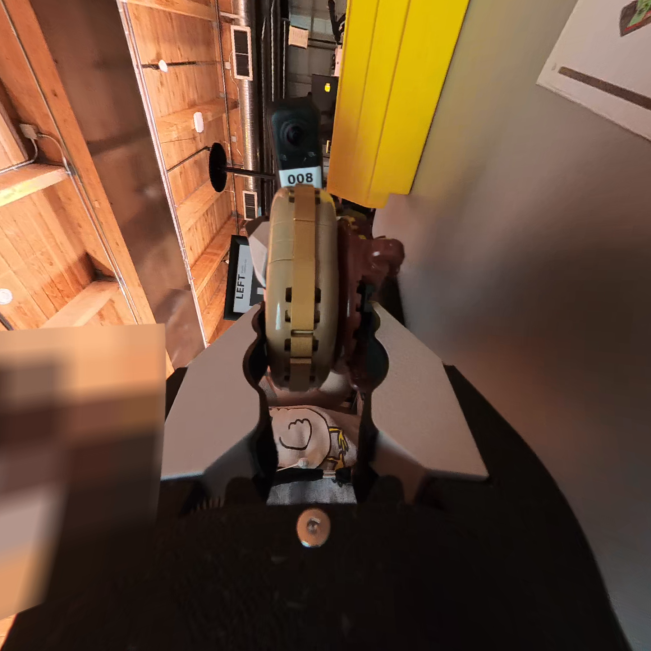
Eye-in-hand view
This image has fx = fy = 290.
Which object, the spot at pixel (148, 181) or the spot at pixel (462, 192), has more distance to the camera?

spot at pixel (148, 181)

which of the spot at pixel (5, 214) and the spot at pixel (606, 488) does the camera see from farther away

spot at pixel (5, 214)

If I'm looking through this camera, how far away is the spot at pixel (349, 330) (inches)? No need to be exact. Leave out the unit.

5

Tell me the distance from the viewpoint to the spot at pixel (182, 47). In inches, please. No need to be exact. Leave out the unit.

175

